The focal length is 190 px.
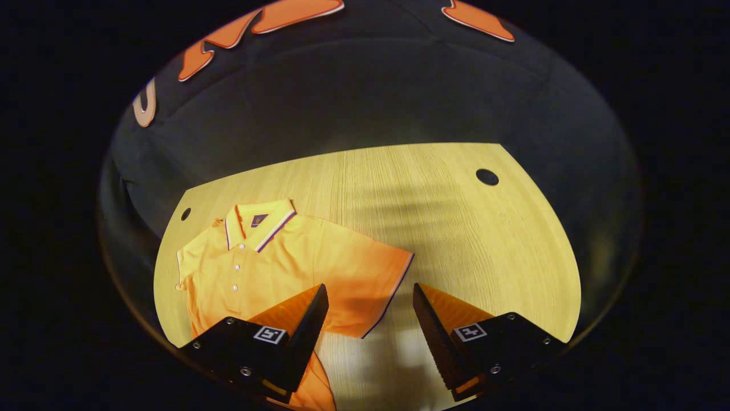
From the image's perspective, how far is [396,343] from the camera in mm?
159

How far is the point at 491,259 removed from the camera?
0.209 m

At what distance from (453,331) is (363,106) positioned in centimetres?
37.6

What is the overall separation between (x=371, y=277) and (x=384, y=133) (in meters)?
0.327

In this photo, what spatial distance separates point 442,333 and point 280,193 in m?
0.369

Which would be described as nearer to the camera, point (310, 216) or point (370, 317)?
point (370, 317)

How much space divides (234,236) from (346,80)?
0.375 metres

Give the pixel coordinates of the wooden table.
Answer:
(456, 228)

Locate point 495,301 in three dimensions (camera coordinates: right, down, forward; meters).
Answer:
(0.173, 0.138, 0.169)

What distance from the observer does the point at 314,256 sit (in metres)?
0.239

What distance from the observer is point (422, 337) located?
0.160 meters

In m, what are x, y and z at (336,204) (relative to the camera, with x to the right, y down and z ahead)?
(-0.050, -0.011, 0.310)

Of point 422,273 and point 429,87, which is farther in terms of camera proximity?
point 429,87

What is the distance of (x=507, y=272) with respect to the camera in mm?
190

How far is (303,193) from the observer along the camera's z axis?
33.7cm

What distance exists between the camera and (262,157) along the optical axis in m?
0.390

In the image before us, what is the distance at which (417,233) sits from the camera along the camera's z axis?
0.255m

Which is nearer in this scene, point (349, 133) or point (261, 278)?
point (261, 278)
